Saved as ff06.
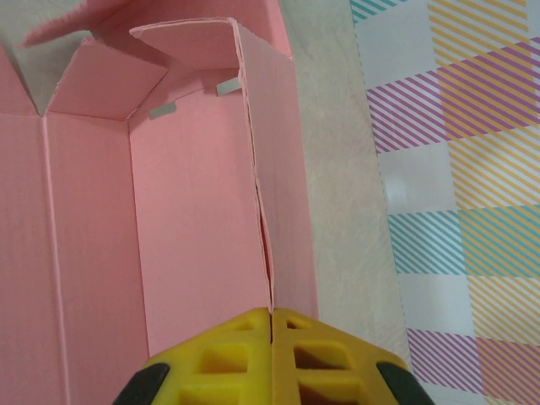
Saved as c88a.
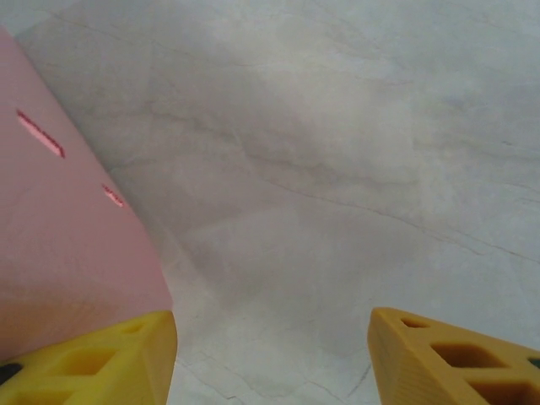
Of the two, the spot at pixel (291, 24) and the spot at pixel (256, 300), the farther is the spot at pixel (291, 24).
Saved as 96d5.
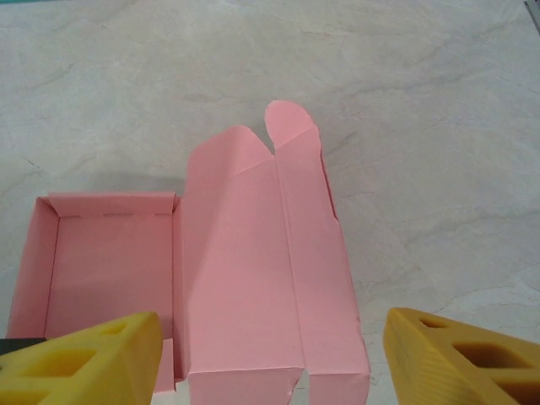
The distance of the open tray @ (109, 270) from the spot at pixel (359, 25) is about 39.9cm.
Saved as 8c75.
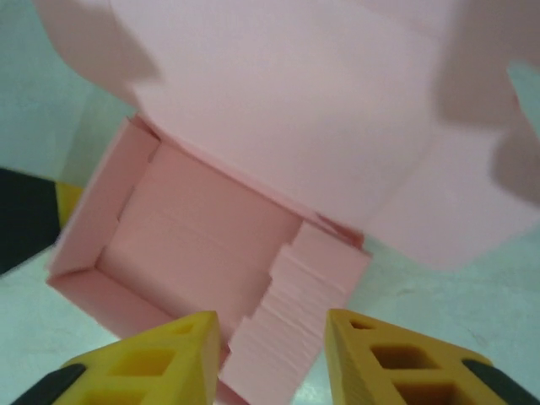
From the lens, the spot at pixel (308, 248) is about 18.1cm away.
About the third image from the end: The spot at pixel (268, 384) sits 15.2cm from the camera.
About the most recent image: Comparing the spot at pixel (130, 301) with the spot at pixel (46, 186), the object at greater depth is the spot at pixel (130, 301).
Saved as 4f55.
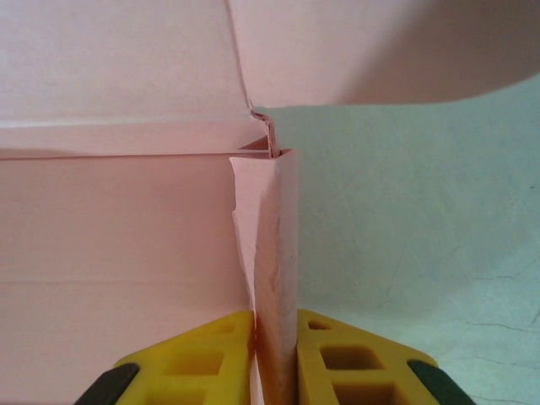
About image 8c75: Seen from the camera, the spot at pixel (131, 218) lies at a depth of 22.8cm.
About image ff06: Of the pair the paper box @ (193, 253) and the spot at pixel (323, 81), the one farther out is the spot at pixel (323, 81).
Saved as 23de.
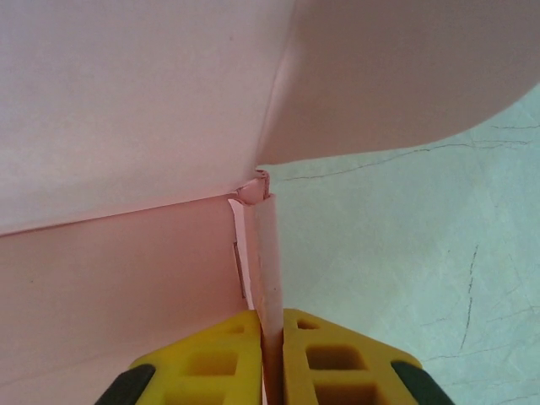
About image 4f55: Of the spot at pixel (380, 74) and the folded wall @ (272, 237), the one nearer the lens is the folded wall @ (272, 237).
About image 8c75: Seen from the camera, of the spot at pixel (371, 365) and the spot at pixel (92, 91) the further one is the spot at pixel (92, 91).
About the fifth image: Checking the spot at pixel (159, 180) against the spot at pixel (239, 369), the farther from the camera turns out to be the spot at pixel (159, 180).
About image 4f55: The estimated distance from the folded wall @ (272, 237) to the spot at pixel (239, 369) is 2.6cm.
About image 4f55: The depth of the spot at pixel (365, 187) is 10.3cm.
